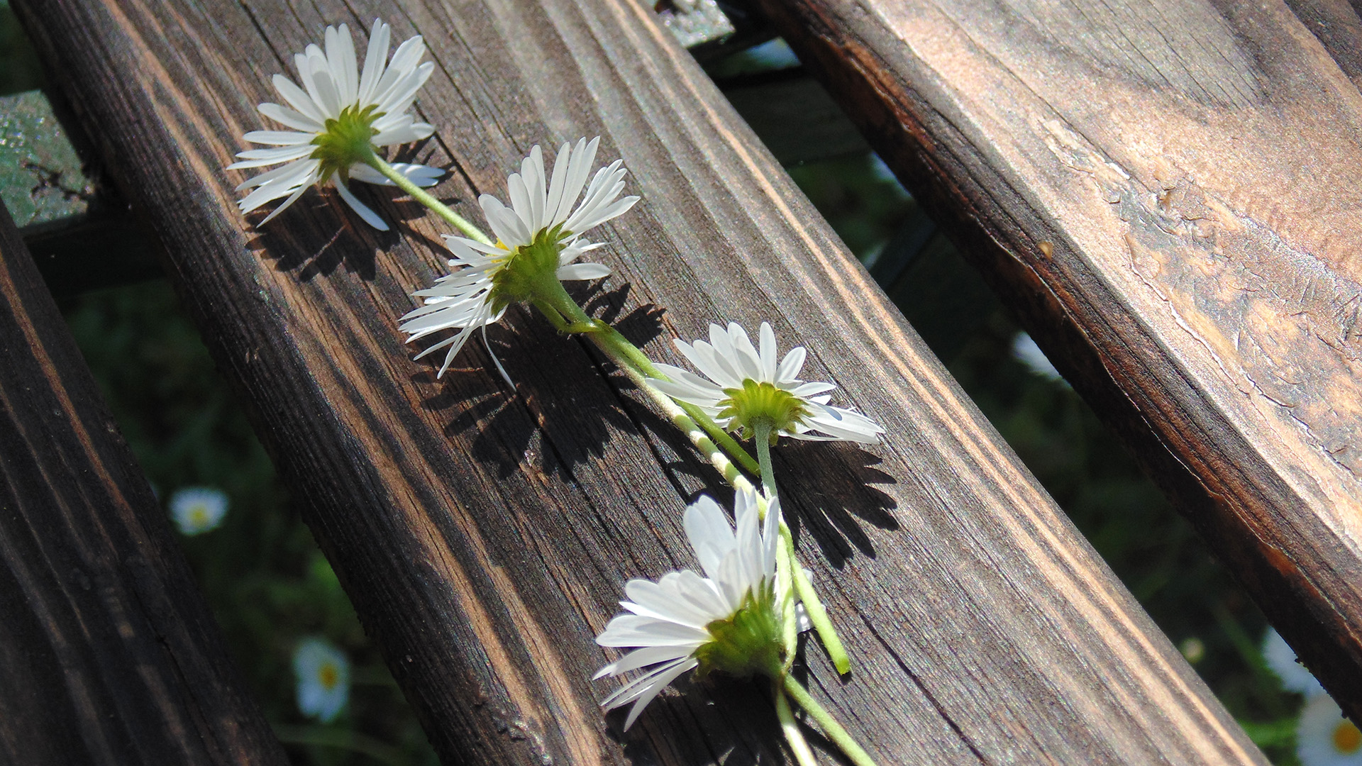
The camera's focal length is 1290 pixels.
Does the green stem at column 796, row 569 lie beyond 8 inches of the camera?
no
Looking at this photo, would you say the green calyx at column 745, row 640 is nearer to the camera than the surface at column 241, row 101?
yes
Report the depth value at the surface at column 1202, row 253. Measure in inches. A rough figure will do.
6 inches
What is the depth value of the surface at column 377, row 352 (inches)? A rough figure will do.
6 inches
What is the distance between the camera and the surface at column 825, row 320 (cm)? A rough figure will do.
15 centimeters
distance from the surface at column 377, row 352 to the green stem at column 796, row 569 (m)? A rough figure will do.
0.05 meters
